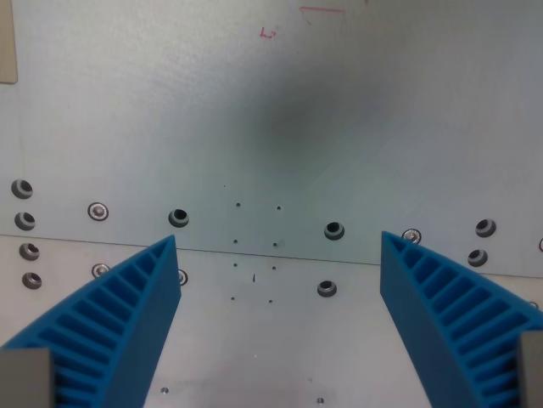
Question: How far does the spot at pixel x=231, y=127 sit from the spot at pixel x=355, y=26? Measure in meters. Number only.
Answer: 0.125

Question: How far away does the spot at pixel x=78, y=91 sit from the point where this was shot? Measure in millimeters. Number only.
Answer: 415

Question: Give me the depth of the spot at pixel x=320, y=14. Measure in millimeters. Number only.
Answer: 393

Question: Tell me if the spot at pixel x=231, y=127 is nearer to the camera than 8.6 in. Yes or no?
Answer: no

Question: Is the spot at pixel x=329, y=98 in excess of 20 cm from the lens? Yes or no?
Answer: yes

